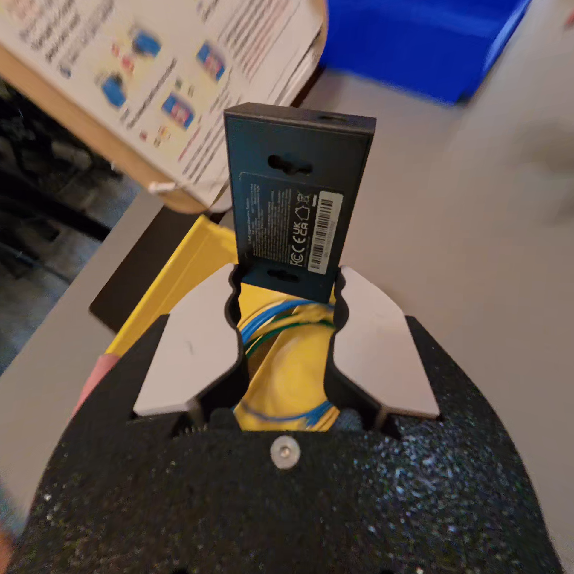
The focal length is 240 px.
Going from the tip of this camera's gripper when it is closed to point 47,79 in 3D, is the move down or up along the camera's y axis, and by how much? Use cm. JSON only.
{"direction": "up", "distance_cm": 15.1}

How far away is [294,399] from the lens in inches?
12.71

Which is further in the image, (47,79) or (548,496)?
(548,496)

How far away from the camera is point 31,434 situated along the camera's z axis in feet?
1.238

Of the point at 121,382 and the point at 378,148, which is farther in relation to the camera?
the point at 378,148

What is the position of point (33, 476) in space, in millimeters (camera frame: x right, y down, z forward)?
(-381, 284, 361)

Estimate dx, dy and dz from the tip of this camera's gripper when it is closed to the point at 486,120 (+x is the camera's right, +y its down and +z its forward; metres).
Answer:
(0.306, -0.243, 0.225)

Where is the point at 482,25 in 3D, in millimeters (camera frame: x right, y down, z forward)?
(335, -448, 413)

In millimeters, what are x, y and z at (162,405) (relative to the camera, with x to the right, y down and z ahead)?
(-32, 30, 61)

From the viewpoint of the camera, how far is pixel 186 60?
0.781 feet

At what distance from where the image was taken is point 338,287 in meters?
0.120

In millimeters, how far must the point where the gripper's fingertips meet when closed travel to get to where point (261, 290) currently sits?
227

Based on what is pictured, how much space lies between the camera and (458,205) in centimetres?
34.8

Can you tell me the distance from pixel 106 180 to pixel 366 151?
71.31 inches

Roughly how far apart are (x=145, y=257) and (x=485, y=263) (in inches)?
20.57

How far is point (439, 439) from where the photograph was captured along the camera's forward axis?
2.15 inches

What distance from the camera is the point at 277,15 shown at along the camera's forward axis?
28.1 cm

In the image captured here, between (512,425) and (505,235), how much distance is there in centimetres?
23.9

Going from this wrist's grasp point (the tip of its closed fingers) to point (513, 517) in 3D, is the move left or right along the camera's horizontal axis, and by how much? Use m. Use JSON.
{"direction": "right", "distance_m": 0.042}

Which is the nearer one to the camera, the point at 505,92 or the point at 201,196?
the point at 201,196

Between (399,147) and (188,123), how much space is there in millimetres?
315

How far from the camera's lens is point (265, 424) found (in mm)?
320

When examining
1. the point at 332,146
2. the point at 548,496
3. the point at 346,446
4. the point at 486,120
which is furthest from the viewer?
the point at 486,120

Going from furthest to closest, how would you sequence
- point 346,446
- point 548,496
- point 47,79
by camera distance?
point 548,496 → point 47,79 → point 346,446

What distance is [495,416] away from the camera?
0.194ft

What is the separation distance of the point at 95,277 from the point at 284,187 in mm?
474

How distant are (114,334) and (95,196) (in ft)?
4.697
